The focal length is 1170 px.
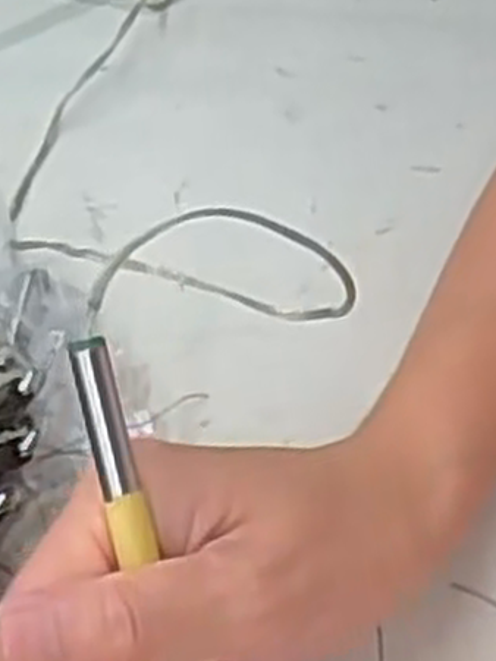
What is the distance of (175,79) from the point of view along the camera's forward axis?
51.1 centimetres

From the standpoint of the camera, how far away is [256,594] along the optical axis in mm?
269

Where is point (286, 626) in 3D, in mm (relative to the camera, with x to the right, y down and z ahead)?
(9, 67, 274)

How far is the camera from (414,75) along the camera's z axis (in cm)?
52.3

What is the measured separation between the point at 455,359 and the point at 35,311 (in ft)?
0.49

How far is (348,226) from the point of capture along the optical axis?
45.8cm

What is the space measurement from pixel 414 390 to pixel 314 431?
0.229 feet

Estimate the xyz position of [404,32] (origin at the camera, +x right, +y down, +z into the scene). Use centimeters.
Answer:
(7.5, -14.2, 54.7)

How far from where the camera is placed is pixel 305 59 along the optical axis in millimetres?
528

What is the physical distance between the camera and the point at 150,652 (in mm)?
260

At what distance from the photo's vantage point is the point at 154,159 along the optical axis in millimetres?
478

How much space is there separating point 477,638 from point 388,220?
6.95 inches

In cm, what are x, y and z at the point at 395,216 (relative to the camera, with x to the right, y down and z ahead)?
(5.9, -4.6, 46.2)

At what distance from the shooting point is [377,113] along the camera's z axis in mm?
506

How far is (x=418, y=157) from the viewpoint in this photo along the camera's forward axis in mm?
486

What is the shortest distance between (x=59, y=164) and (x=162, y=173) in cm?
4.1
